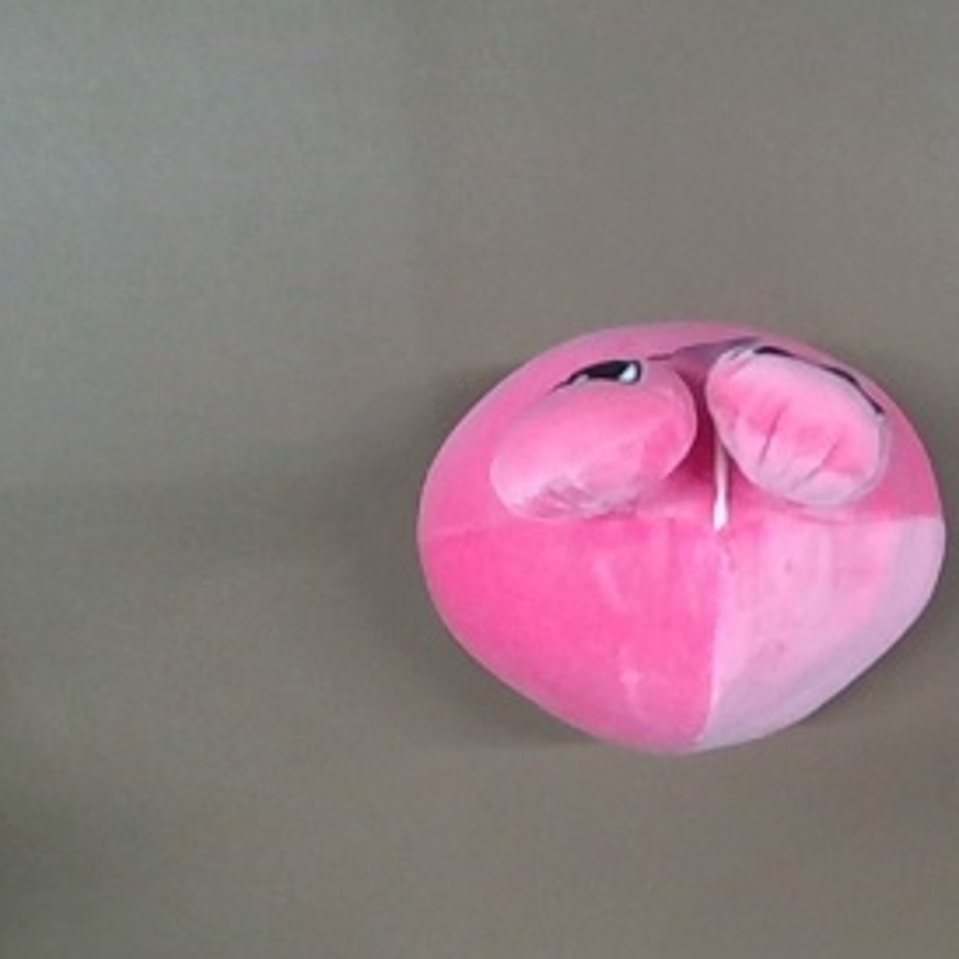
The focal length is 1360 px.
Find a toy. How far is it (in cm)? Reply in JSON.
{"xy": [684, 526], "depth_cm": 39.5}
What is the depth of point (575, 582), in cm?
41.5
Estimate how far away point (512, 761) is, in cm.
57.4
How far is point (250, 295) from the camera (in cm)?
52.7
